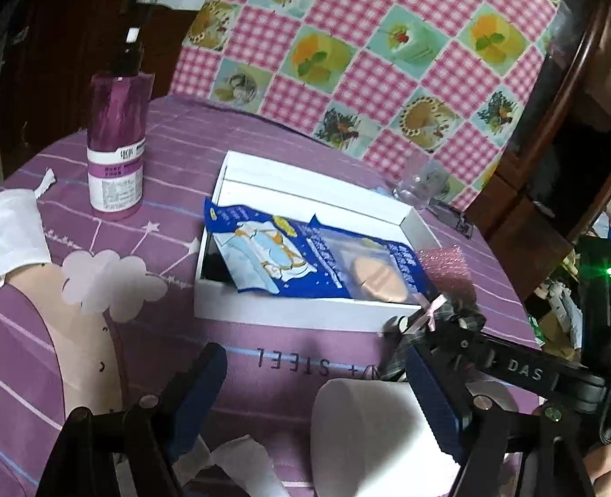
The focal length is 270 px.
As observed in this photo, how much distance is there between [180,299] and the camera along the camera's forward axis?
0.583 ft

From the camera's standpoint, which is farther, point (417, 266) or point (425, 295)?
point (417, 266)

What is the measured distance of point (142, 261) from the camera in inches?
7.41

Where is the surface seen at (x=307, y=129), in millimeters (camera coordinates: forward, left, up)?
(549, -2, 256)

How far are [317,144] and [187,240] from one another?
1.327 feet

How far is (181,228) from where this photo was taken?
0.757 ft

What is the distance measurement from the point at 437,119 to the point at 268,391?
0.552 meters

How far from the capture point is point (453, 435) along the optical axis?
0.187 feet

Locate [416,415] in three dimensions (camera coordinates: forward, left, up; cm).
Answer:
(10.5, -5.3, -7.9)

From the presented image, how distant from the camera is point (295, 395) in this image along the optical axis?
155 mm

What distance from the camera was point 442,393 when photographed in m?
0.071

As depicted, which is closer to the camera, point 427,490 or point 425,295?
point 427,490

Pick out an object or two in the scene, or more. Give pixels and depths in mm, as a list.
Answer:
- white box (309, 315): 185 mm
- blue eye-mask packet (291, 259): 184 mm
- checked cushion (353, 50): 407 mm
- dark plaid fabric pouch (456, 313): 188 mm
- purple spray bottle (118, 139): 165 mm
- curled white sheet (367, 446): 88 mm

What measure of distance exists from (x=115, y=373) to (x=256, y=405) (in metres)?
0.090

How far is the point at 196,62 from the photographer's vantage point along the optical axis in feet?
1.493

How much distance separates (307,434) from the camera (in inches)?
5.39

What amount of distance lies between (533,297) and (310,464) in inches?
48.68

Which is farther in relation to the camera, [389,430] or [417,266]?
[417,266]
